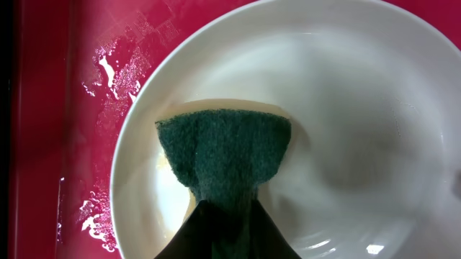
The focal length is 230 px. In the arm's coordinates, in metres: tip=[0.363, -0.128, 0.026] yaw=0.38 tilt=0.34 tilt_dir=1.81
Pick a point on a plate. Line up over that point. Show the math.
Plate: pixel (343, 60)
Going straight down, the gripper lands at: (228, 212)
Gap right in the picture ≈ 0.056 m
Gap up in the picture ≈ 0.066 m
Picture right, in the arm's axes = (cos(yaw), sin(yaw)) = (cos(0.38), sin(0.38)) = (0.929, 0.371)
Picture up, in the arm's axes = (-sin(yaw), cos(yaw)) = (-0.371, 0.929)
Move = gap right × picture right + gap up × picture up = 0.056 × (0.929, 0.371) + 0.066 × (-0.371, 0.929) = (0.028, 0.082) m
New position = tip + move = (0.363, -0.128) + (0.028, 0.082) = (0.391, -0.046) m
Length of the move = √(0.028² + 0.082²) = 0.087 m
Lined up already (within 0.02 m)? 0.087 ≥ 0.02, so no
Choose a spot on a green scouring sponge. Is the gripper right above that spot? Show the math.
Green scouring sponge: pixel (225, 136)
Going straight down, the gripper lands at: (228, 212)
Gap right in the picture ≈ -0.001 m
Gap up in the picture ≈ 0.032 m
Picture right, in the arm's axes = (cos(yaw), sin(yaw)) = (cos(0.38), sin(0.38)) = (0.929, 0.371)
Picture up, in the arm's axes = (-sin(yaw), cos(yaw)) = (-0.371, 0.929)
Move = gap right × picture right + gap up × picture up = -0.001 × (0.929, 0.371) + 0.032 × (-0.371, 0.929) = (-0.013, 0.029) m
New position = tip + move = (0.363, -0.128) + (-0.013, 0.029) = (0.350, -0.099) m
Length of the move = √((-0.013)² + 0.029²) = 0.032 m
Lined up (within 0.02 m)? 0.032 ≥ 0.02, so no
